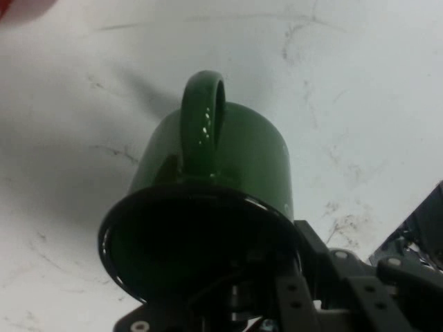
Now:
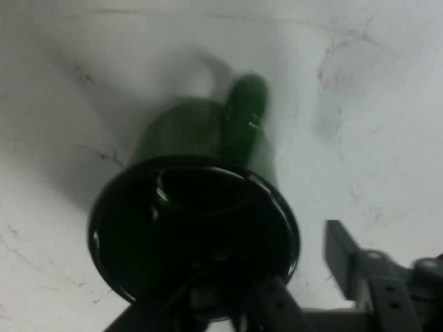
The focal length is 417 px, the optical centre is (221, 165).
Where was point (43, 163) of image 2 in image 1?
[66, 166]
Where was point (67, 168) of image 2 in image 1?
[86, 168]
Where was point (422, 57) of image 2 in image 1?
[362, 29]
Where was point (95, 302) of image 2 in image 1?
[119, 300]
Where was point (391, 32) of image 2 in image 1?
[334, 12]
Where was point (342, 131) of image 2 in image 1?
[312, 101]
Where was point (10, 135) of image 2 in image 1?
[36, 144]
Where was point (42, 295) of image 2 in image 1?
[71, 300]
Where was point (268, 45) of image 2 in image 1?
[239, 36]
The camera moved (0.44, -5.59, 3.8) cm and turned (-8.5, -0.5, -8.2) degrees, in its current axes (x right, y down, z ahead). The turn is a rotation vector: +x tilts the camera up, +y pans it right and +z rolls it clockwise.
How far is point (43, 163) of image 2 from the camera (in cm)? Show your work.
Same point in image 1: (66, 166)
Lens distortion: small
With the camera's turn undone = (66, 166) rotated by (8.5, 0.5, 8.2) degrees = (74, 82)
Disparity in y = 82 - 163 = -81 px
Pixels from centre = 82 - 165 = -83 px
Depth = (focal length · move down - pixels from centre · move ahead) / disparity = (417 · (-5.59) - (-83) · 3.8) / (-81) = (-2331.03 - (-315.4)) / (-81) = -2015.63 / (-81) = 24.9 cm
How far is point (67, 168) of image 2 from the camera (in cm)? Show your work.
Same point in image 1: (86, 168)
Lens distortion: small
With the camera's turn undone = (86, 168) rotated by (8.5, 0.5, 8.2) degrees = (94, 87)
Disparity in y = 87 - 168 = -81 px
Pixels from centre = 87 - 165 = -78 px
Depth = (focal length · move down - pixels from centre · move ahead) / disparity = (417 · (-5.59) - (-78) · 3.8) / (-81) = (-2331.03 - (-296.4)) / (-81) = -2034.63 / (-81) = 25.1 cm
